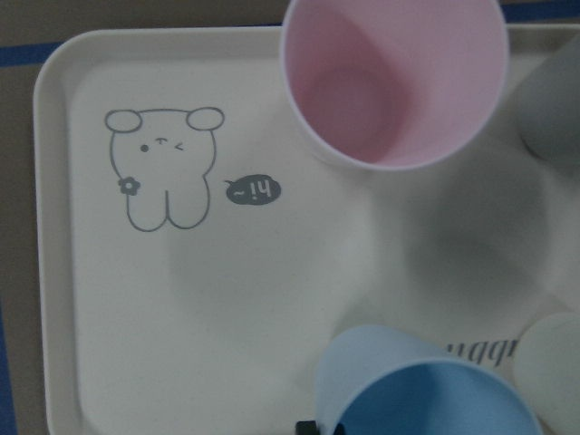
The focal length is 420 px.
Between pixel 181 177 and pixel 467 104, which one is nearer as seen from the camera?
pixel 467 104

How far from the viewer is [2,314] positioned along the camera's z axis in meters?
0.213

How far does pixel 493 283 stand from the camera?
22.7cm

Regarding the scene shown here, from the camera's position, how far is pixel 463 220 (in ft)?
0.740

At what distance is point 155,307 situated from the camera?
21.6 cm

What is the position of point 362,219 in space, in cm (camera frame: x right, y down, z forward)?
(3.8, 0.0, 22.3)

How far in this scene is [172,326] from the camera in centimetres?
21.7

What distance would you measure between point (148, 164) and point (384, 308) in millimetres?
144

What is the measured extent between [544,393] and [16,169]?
28.4cm

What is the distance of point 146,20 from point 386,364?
0.657ft

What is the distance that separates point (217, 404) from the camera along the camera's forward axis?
0.220 meters

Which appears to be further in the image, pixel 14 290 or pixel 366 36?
pixel 14 290

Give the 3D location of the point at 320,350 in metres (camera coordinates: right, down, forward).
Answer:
(0.016, 0.069, 0.223)

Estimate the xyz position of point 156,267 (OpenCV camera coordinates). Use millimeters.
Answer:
(-69, 24, 216)

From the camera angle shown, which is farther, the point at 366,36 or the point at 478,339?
the point at 478,339

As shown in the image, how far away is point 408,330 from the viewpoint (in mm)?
225

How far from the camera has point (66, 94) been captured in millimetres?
209

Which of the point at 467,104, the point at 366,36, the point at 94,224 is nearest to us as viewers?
the point at 467,104

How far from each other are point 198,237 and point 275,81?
0.090 m

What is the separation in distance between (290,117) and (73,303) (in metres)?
0.146

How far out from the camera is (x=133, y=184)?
21.4 cm

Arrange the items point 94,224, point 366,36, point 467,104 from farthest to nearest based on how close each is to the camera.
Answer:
point 94,224 → point 366,36 → point 467,104

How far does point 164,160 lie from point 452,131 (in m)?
0.138
